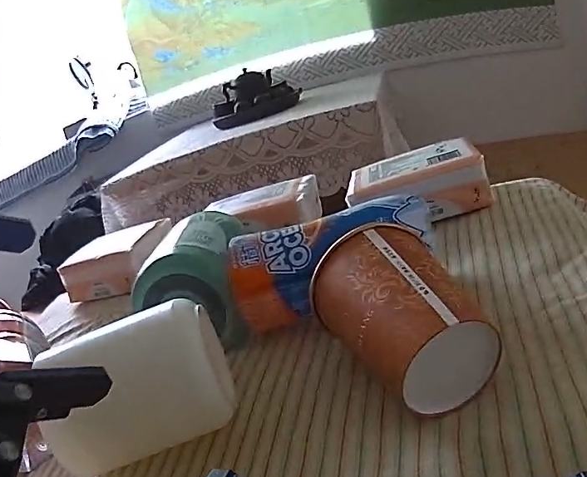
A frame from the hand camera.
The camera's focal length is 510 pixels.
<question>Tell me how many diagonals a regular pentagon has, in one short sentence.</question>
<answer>A regular pentagon has five diagonals.</answer>
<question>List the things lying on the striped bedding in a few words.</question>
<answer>Orange cup, green container, white container, blue-and-orange item, rectangular packs</answer>
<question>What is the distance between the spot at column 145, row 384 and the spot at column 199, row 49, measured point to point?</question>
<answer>About 1.71 m apart.</answer>
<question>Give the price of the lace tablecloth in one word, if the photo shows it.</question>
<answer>Unknown</answer>
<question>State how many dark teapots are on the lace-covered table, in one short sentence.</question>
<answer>There is one dark teapot on the table.</answer>
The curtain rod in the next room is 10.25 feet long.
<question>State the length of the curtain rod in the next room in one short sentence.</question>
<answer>The curtain rod is 10.25 feet long.</answer>
